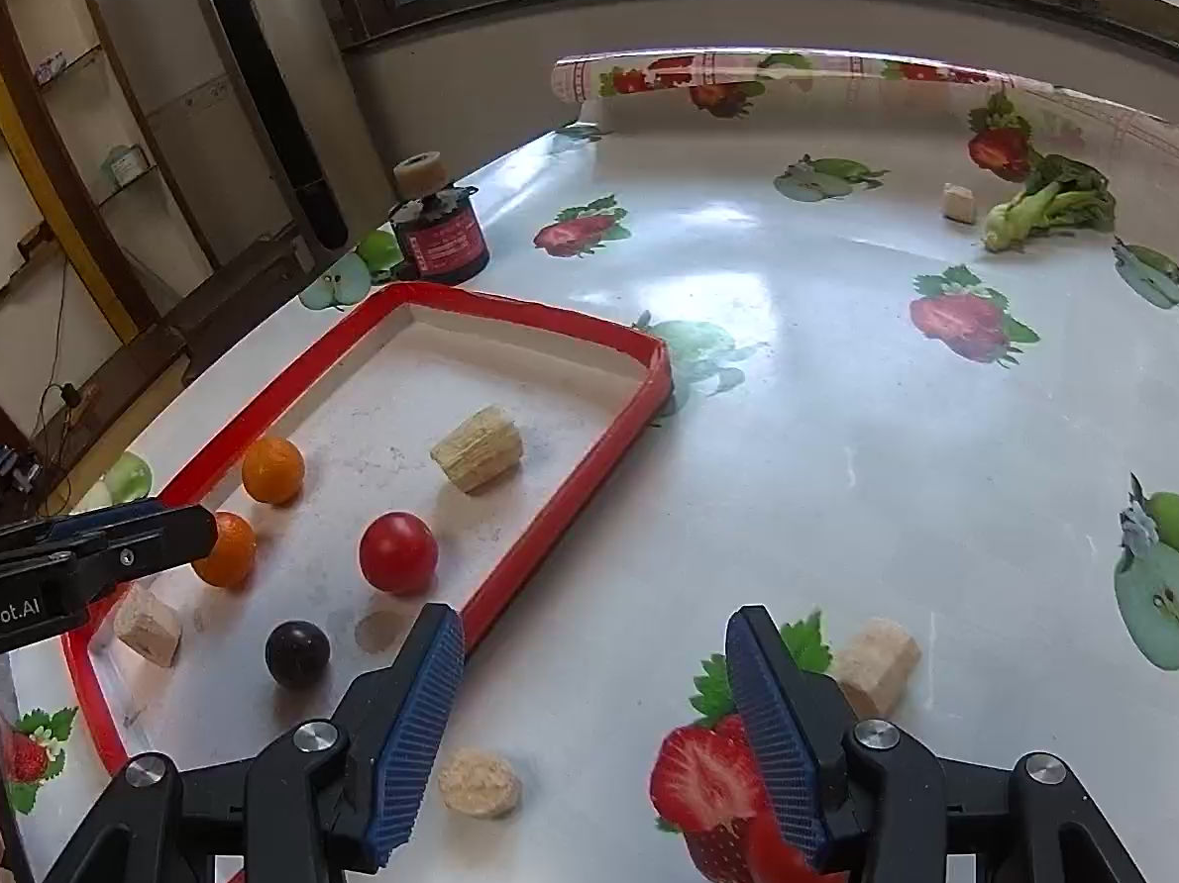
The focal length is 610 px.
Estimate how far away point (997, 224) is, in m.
0.305
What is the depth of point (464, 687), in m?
0.208
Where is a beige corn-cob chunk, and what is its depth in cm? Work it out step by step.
Location: (483, 446)
Opposite edges: (445, 473), (515, 426)
Span in the image = sqrt((515 - 445)^2 + (473 - 426)^2) = 84 px
Physical span: about 3.5 cm
Distance = focal length * physical span / span in the image = 610 * 3.5 / 84 = 25.4 cm
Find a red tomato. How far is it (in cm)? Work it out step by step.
Location: (395, 545)
Opposite edges: (398, 512), (398, 594)
Span in the image = 594 - 512 = 82 px
Physical span: about 3.2 cm
Distance = focal length * physical span / span in the image = 610 * 3.2 / 82 = 23.8 cm
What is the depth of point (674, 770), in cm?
17.4
